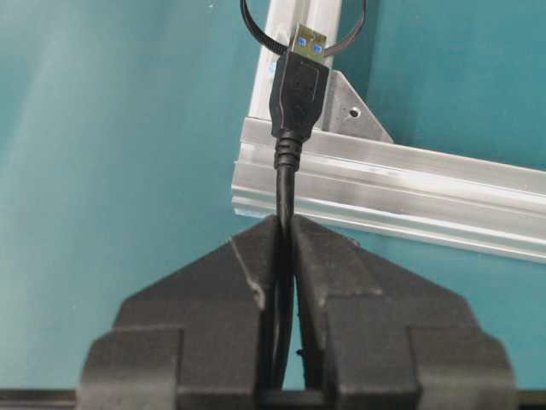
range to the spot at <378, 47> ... 261 mm
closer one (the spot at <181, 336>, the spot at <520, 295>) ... the spot at <181, 336>
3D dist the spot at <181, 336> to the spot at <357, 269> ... 40 mm
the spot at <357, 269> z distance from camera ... 108 mm
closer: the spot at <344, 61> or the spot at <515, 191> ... the spot at <515, 191>
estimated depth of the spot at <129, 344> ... 81 mm
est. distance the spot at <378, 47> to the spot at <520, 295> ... 128 mm
